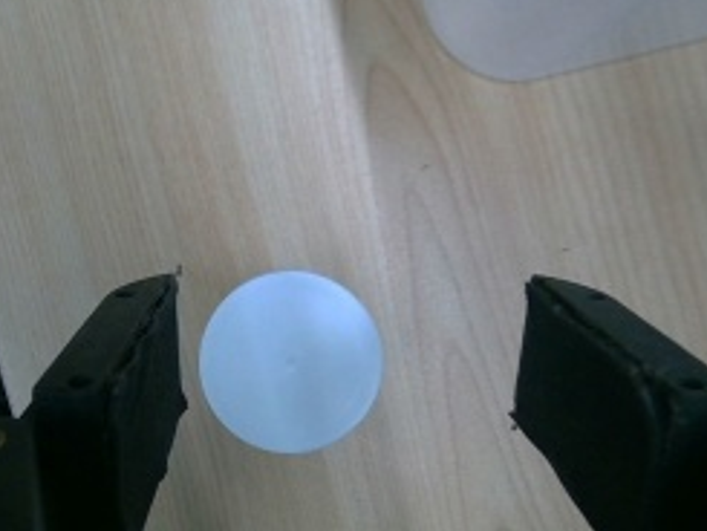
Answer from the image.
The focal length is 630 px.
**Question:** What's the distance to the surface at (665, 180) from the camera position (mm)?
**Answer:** 203 millimetres

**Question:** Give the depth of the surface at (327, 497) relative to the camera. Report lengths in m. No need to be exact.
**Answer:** 0.19 metres

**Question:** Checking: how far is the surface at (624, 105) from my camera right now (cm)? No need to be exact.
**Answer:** 20 centimetres

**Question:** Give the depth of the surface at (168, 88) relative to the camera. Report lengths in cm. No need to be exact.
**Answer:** 18 centimetres

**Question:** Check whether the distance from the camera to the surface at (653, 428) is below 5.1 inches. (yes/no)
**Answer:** yes

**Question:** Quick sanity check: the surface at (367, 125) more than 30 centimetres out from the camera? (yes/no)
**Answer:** no

